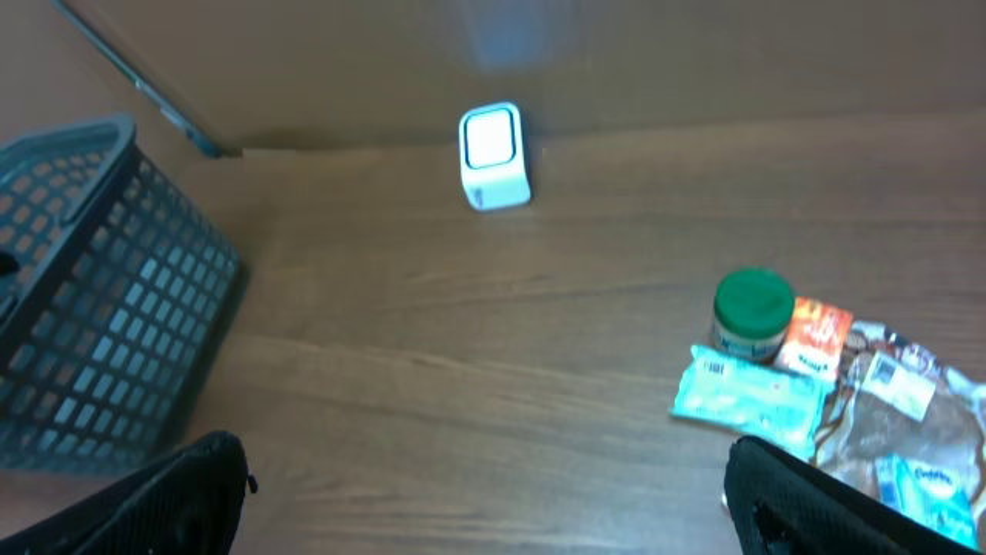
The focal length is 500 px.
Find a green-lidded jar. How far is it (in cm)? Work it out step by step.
Position in the image: (755, 293)
Edges: (737, 354), (766, 268)
Size in the image = sqrt((766 - 737)**2 + (354 - 268)**2) = 91 px
Real size ~ 8.5 cm
Depth = focal length * real size / size in the image = 500 * 8.5 / 91 = 46.7 cm
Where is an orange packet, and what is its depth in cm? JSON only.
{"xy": [809, 353], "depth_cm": 46.4}
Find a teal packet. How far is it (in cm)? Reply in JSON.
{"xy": [747, 398], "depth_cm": 46.6}
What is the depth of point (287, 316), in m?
0.742
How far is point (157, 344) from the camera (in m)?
0.639
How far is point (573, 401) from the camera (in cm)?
54.0
